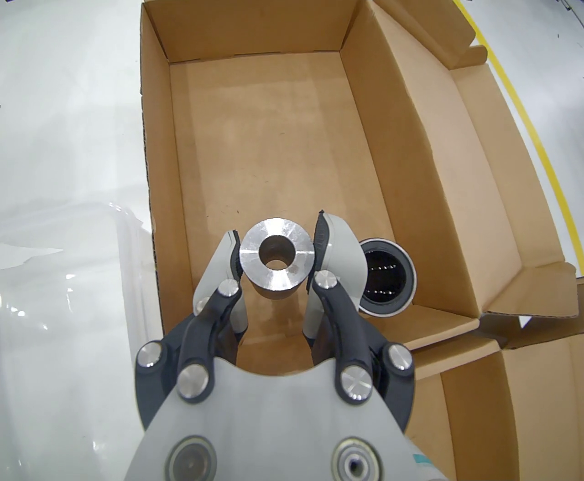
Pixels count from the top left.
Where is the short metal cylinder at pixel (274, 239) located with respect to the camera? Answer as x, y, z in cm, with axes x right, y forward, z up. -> [-0.5, 11.5, -0.5]
